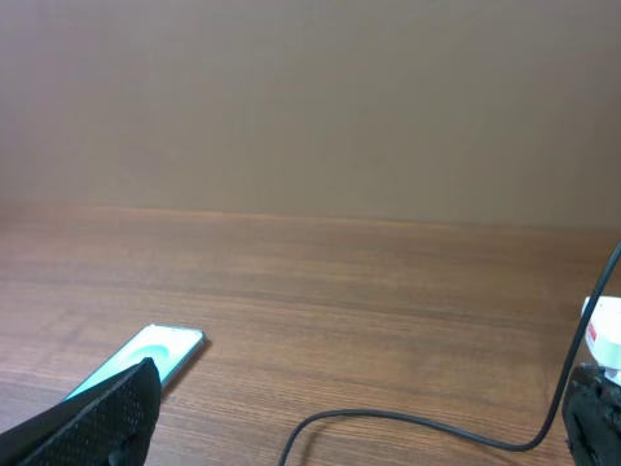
By how much, and which way, is the phone off to the side of the gripper?
Answer:
0.186 m to the left
Robot, how far forward along the gripper's pointing direction is the phone from your fingertips?
Answer:
about 0.237 m
